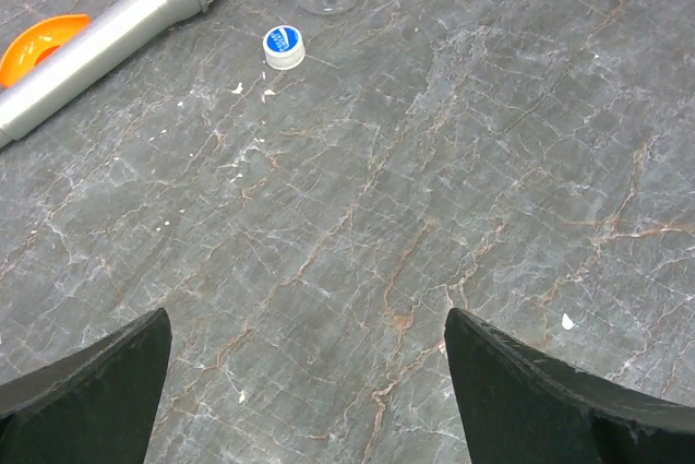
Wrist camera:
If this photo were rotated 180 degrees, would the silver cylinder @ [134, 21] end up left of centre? no
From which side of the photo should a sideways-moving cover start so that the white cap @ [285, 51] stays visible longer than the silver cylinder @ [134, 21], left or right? left
